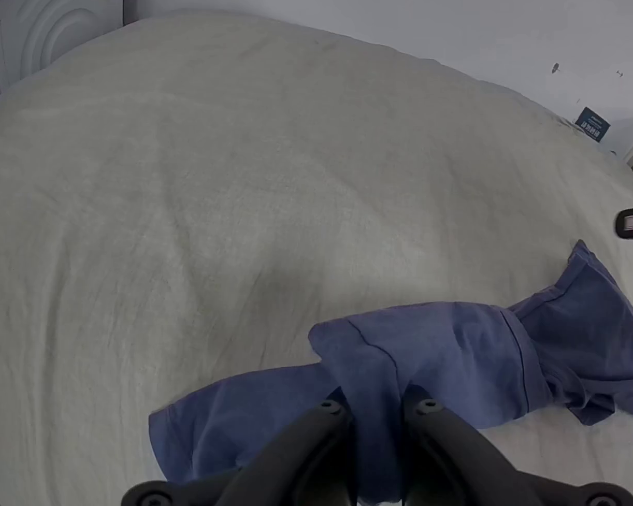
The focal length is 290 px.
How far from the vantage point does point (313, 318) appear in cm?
20.5

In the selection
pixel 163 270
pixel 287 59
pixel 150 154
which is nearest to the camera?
pixel 163 270

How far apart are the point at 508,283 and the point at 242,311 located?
0.813ft

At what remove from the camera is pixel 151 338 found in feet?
0.59

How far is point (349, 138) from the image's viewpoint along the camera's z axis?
34.0 cm

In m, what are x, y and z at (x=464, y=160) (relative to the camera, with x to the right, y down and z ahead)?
(0.204, -0.134, 0.365)

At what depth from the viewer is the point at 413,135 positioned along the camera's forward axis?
1.237 ft

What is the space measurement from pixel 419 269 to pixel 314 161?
0.512 feet

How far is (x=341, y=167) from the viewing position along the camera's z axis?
0.997 feet

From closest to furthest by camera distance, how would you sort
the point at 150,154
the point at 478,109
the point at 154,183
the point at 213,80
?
the point at 154,183 → the point at 150,154 → the point at 213,80 → the point at 478,109

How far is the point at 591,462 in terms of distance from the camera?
13.7 centimetres

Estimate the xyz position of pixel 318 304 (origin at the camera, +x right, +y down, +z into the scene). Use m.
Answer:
(0.001, 0.037, 0.212)

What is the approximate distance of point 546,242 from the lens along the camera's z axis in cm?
29.5

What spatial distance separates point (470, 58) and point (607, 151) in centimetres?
67.1

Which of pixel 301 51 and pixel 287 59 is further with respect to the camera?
pixel 301 51

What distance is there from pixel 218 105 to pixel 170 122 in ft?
0.22

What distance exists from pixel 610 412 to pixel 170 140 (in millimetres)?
537

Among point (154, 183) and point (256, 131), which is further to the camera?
point (256, 131)

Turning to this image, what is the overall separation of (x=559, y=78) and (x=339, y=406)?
49.18 inches

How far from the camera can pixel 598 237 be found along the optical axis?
1.093 feet

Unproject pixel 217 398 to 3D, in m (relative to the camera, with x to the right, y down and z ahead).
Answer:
(-0.060, 0.081, 0.152)

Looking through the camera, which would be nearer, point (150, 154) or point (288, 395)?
point (288, 395)

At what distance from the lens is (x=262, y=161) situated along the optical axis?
0.29 m
